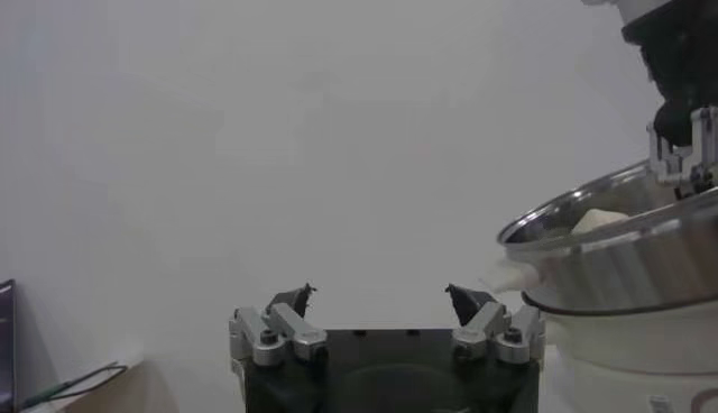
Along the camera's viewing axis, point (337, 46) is 71.5 cm out.
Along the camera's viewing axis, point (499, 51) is 69.9 cm out.
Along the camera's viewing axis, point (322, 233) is 72.8 cm out.
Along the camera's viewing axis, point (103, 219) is 76.1 cm out.
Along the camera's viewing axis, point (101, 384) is 67.4 cm out.
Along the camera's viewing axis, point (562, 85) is 69.5 cm out.
